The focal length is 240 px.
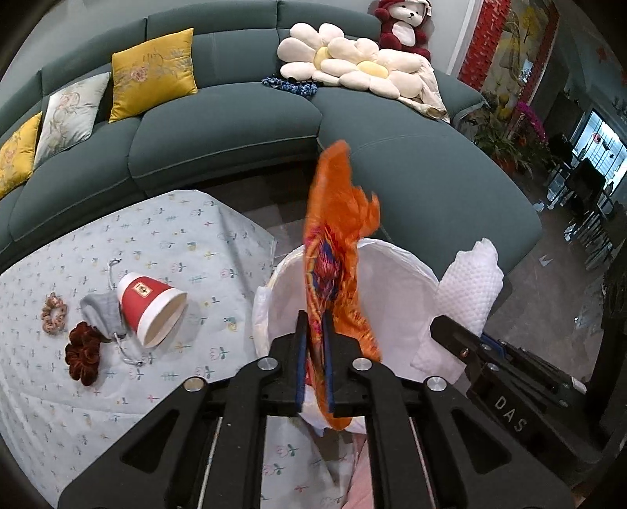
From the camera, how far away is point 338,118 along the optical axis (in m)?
0.752

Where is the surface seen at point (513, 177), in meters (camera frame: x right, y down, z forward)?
(1.529, -0.587, 1.313)

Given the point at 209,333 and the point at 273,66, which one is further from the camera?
the point at 273,66

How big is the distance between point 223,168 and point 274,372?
0.838m

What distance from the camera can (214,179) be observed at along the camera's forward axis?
103.5 cm

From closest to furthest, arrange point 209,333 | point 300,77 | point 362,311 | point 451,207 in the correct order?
point 209,333 < point 362,311 < point 451,207 < point 300,77

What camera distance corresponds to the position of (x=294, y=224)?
3.183ft

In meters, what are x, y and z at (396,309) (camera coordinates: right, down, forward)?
(0.139, 0.093, 0.385)

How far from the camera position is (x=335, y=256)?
0.419 ft

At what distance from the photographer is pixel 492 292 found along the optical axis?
13.2 centimetres

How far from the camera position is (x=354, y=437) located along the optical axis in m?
0.254

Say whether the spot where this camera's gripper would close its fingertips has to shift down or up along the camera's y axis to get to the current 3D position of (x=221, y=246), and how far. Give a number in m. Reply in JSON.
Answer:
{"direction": "up", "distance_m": 0.046}

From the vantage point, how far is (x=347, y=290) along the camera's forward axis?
0.419 feet

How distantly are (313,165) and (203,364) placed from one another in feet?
3.594

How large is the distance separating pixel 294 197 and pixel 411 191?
0.608 metres

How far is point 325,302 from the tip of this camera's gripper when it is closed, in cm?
1.6

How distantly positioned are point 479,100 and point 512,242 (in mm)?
1008

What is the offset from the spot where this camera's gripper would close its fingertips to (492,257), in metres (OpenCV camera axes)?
(0.129, -0.032, 0.010)

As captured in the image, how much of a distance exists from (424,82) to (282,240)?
1061mm

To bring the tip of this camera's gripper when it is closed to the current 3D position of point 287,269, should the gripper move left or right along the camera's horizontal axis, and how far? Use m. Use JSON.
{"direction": "left", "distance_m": 0.034}

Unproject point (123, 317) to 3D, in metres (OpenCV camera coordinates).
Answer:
(-0.253, 0.084, 0.238)

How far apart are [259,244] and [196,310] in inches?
9.47

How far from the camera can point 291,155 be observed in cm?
86.3

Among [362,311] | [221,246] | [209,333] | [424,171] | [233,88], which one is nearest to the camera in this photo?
[209,333]

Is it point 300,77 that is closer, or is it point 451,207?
point 451,207

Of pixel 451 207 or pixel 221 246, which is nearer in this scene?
pixel 221 246

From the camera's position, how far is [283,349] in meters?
0.091
